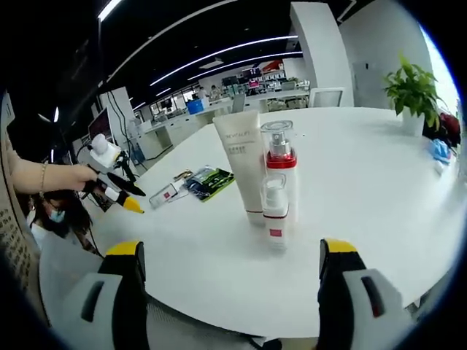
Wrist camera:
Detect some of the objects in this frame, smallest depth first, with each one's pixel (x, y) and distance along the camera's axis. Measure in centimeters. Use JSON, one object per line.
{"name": "clear small bottle", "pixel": [274, 199], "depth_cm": 15.3}
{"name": "red and white bottle", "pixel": [281, 154], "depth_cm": 17.0}
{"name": "white squeeze tube", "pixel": [239, 133], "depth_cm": 18.4}
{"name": "green and black packet", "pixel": [209, 181], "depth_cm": 42.6}
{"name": "office chair", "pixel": [330, 96], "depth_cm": 92.4}
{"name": "office chair", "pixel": [238, 106], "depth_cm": 203.6}
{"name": "blue box", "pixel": [195, 106], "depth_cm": 263.9}
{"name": "office chair", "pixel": [288, 85], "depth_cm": 347.2}
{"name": "computer monitor", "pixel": [255, 72], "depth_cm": 410.9}
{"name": "computer monitor", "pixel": [233, 80], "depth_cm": 445.3}
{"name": "computer monitor", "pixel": [167, 103], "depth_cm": 493.5}

